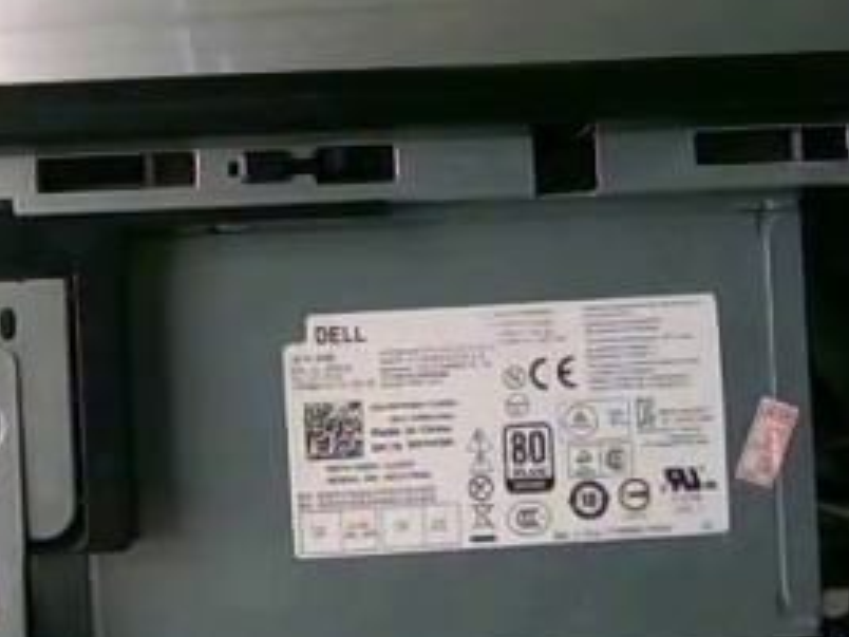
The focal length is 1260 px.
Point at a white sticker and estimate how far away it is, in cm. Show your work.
Pixel: (540, 419)
Edges: (290, 438), (724, 415)
Size in the image = sqrt((724 - 290)**2 + (438 - 415)**2) = 435 px
True size ~ 7.6 cm
Distance = focal length * true size / size in the image = 1260 * 7.6 / 435 = 22.0 cm
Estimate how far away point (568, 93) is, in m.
0.208
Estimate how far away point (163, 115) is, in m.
0.207
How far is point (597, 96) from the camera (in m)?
0.209
